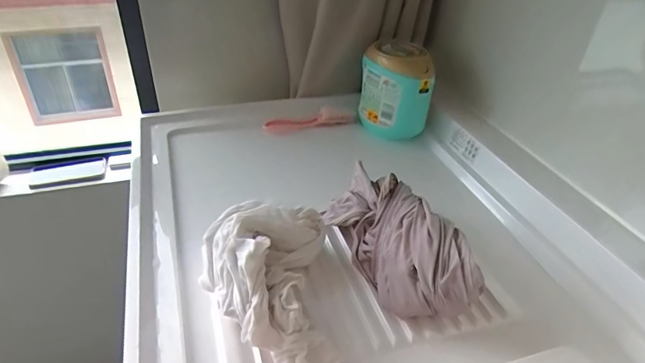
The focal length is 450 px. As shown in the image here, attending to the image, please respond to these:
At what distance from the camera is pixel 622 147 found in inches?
62.30

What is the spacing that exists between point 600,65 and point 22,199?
1685 mm

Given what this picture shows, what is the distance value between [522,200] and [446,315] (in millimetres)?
393

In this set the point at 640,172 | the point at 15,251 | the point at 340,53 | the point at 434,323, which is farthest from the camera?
the point at 640,172

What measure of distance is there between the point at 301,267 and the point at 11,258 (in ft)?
2.92

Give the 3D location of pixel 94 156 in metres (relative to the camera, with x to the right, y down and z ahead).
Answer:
(-0.565, -0.061, 1.104)

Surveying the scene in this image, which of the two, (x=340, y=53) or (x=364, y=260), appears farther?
(x=340, y=53)

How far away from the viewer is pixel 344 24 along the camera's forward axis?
88.4cm

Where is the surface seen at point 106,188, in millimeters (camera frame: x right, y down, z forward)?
(-508, 17, 1047)

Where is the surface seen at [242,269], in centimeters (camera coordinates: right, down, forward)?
(-8.5, 9.3, 47.5)

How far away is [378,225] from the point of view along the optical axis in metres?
0.58

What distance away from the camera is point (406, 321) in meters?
0.53

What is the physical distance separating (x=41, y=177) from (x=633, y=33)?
68.61 inches

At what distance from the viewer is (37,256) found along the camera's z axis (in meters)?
1.10

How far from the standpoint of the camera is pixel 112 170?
1112 mm

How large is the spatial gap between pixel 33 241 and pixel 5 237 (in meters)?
0.06

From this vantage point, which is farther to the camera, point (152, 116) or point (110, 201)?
point (110, 201)

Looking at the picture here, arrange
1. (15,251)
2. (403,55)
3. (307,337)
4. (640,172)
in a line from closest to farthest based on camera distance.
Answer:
1. (307,337)
2. (403,55)
3. (15,251)
4. (640,172)

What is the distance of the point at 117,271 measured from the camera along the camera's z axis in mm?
1176

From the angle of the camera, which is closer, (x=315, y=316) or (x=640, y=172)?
(x=315, y=316)

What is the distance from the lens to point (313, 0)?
99.9 centimetres

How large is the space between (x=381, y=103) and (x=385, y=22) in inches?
7.37

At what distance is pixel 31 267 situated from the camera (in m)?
1.10
